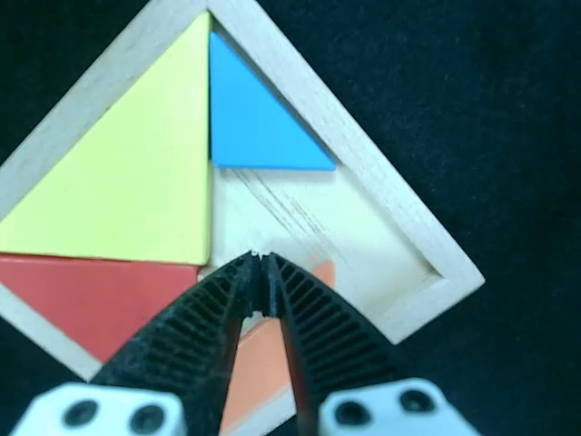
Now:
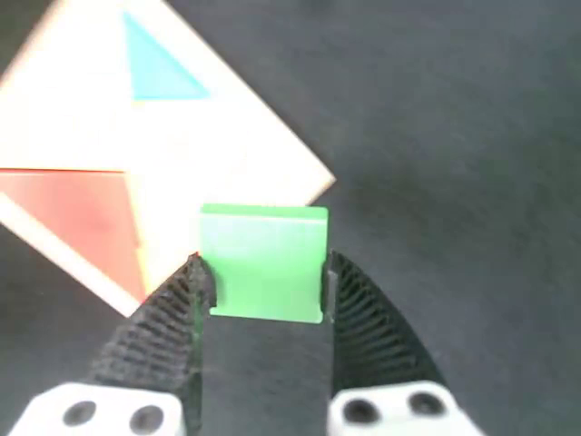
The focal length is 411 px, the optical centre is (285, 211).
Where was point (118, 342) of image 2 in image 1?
on the gripper
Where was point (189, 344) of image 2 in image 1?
on the gripper
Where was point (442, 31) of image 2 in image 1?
out of view
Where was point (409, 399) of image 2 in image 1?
on the gripper
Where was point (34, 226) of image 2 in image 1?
[61, 330]
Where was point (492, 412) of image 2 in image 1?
out of view
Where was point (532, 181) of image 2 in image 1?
out of view
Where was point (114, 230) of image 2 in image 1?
hidden
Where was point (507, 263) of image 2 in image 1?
out of view
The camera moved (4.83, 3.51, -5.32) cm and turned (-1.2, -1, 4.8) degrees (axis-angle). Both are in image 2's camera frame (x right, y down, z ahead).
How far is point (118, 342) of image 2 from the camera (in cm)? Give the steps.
In image 1: it moves with the camera, so can't triangulate
Estimated depth ~ 9.1 cm
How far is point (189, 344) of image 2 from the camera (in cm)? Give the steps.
In image 1: it moves with the camera, so can't triangulate
Estimated depth ~ 9.1 cm
